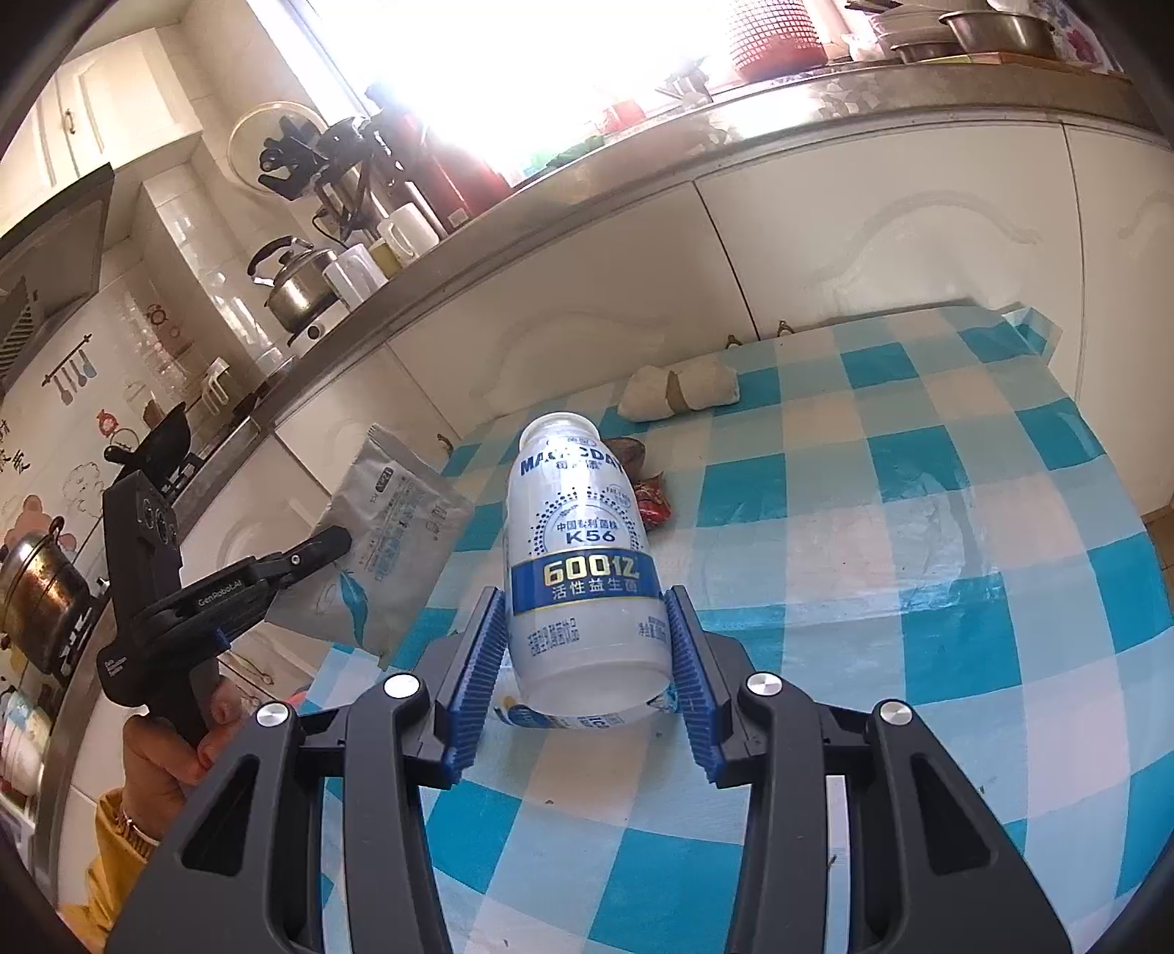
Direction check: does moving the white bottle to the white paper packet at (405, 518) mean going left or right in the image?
left
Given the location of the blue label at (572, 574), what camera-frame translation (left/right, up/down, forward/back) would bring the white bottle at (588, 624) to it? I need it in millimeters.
left by 4 millimetres / up by 9 millimetres / forward by 7 millimetres
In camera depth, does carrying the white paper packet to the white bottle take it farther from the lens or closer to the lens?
closer
